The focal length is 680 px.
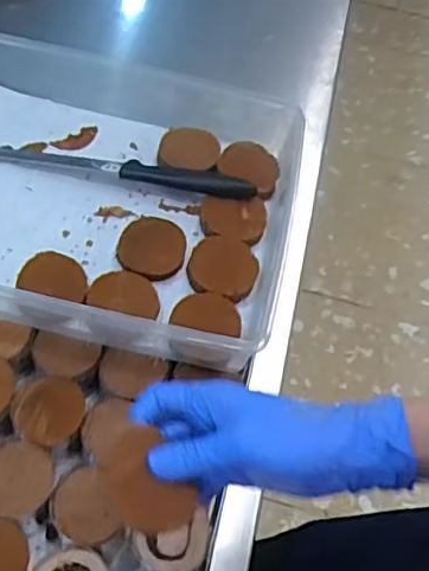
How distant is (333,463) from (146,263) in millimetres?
270

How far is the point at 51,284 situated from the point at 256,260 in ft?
0.608

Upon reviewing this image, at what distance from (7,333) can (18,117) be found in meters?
0.237

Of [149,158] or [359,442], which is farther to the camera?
[149,158]

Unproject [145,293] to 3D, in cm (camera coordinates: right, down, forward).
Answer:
(-5.9, 0.6, 57.8)

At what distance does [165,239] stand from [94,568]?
27.4cm

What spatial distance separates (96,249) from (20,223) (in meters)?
0.076

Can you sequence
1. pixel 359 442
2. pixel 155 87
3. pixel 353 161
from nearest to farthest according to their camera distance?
pixel 359 442 < pixel 155 87 < pixel 353 161

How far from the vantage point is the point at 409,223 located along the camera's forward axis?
70.04 inches

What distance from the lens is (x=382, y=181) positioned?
72.03 inches

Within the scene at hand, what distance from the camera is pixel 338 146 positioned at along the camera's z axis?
1.864m

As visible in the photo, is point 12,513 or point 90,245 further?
point 90,245

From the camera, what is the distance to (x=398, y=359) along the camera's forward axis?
1.535 metres

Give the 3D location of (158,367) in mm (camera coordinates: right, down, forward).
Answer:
(-47, 68, 569)

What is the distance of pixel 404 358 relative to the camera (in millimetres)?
1541

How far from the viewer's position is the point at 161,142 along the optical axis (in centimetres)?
68.4

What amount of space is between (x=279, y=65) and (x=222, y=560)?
632 mm

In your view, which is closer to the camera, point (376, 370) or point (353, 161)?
point (376, 370)

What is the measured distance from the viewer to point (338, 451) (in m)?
0.390

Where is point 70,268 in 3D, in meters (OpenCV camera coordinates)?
(-0.125, -0.015, 0.582)

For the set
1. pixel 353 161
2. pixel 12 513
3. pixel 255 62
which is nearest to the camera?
pixel 12 513

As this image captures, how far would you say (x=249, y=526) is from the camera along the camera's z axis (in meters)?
0.556

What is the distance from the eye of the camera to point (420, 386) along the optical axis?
1.480 metres
